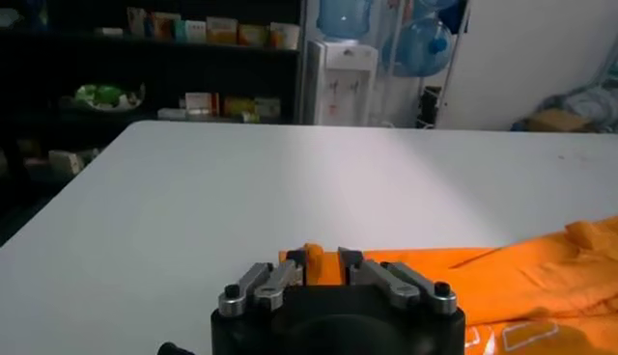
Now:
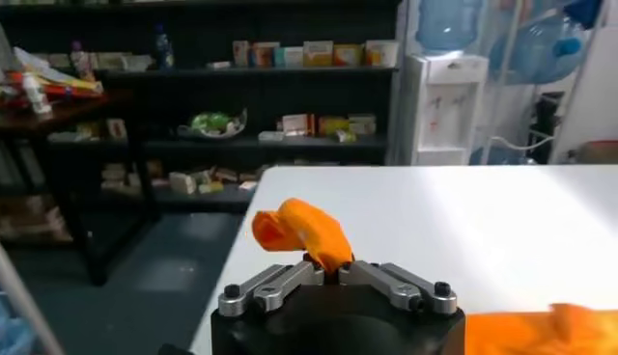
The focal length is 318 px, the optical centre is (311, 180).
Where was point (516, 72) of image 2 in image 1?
[401, 64]
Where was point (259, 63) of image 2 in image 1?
[157, 33]
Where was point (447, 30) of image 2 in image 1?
[343, 18]
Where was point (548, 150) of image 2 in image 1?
hidden
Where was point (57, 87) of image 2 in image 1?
out of view
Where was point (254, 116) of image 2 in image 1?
[153, 93]
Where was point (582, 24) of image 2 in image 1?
[450, 29]
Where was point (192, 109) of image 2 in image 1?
[78, 79]
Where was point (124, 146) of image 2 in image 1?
out of view
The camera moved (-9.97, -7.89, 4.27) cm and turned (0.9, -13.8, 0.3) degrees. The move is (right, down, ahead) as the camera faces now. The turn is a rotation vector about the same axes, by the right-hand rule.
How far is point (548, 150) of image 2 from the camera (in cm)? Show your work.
Same point in image 1: hidden, so can't triangulate
Depth ≈ 166.3 cm
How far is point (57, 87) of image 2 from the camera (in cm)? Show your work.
Same point in image 1: out of view, so can't triangulate
Depth ≈ 131.3 cm
